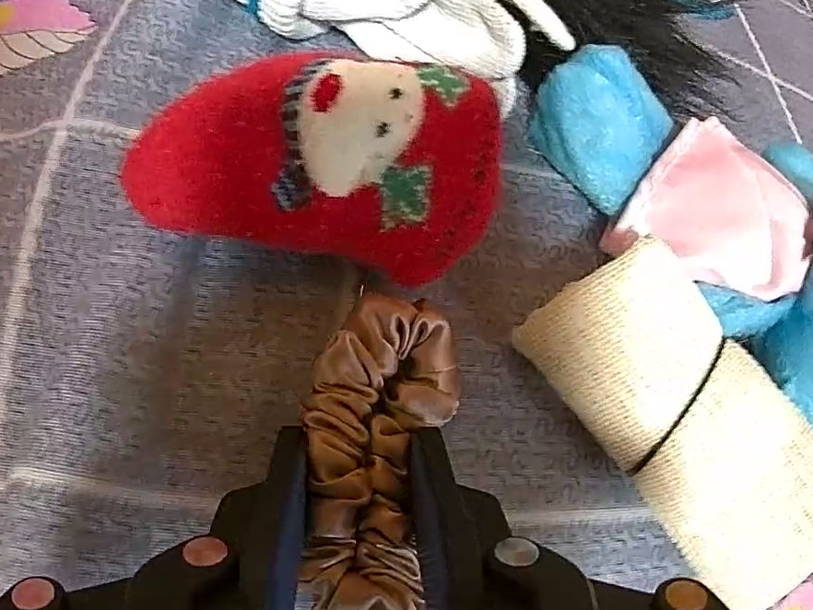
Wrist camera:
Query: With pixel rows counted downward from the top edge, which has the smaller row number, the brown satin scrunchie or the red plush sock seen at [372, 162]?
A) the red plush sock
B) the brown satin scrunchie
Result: A
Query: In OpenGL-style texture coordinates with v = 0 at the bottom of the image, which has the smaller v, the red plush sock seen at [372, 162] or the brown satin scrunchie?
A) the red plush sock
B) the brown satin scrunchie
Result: B
